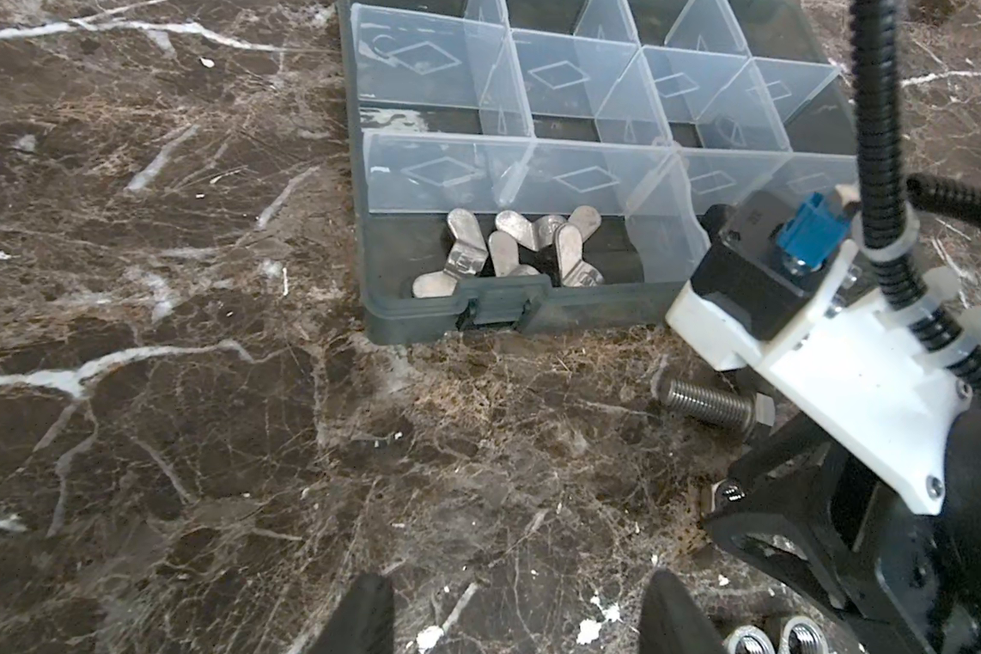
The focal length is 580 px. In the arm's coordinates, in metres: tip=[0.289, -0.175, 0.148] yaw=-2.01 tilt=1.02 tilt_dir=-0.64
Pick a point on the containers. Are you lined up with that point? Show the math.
Containers: pixel (579, 314)
Going straight down, the gripper lands at: (397, 620)
Offset right in the image ~ 0.065 m
Offset up in the image ~ 0.109 m
Image right, in the arm's axes = (cos(yaw), sin(yaw)) = (cos(-2.01), sin(-2.01)) = (-0.425, -0.905)
Image up, in the arm's axes = (-sin(yaw), cos(yaw)) = (0.905, -0.425)
Move = offset right * image right + offset up * image up = 0.065 * (-0.425, -0.905) + 0.109 * (0.905, -0.425) = (0.071, -0.105) m
Target = tip + move = (0.289, -0.175) + (0.071, -0.105) = (0.360, -0.280) m
Distance to move = sqrt(0.071**2 + (-0.105)**2) = 0.127 m
Lined up (within 0.02 m)? 0.127 >= 0.02, so no
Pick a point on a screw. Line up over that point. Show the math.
Screw: pixel (709, 401)
Going straight down, the gripper lands at: (397, 620)
Offset right in the image ~ 0.136 m
Offset up in the image ~ 0.084 m
Image right, in the arm's axes = (cos(yaw), sin(yaw)) = (cos(-2.01), sin(-2.01)) = (-0.425, -0.905)
Image up, in the arm's axes = (-sin(yaw), cos(yaw)) = (0.905, -0.425)
Move = offset right * image right + offset up * image up = 0.136 * (-0.425, -0.905) + 0.084 * (0.905, -0.425) = (0.018, -0.159) m
Target = tip + move = (0.289, -0.175) + (0.018, -0.159) = (0.307, -0.334) m
Distance to move = sqrt(0.018**2 + (-0.159)**2) = 0.160 m
Lined up before the move (within 0.02 m)? 0.160 >= 0.02, so no
